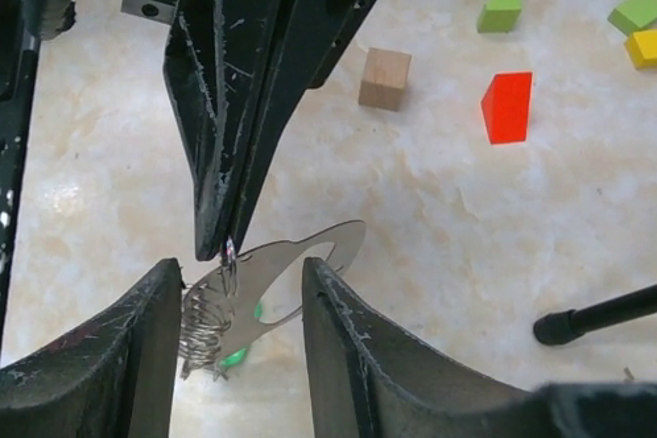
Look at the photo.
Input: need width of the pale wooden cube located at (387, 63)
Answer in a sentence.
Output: The physical width of the pale wooden cube located at (387, 63) comes out to 2.9 cm.
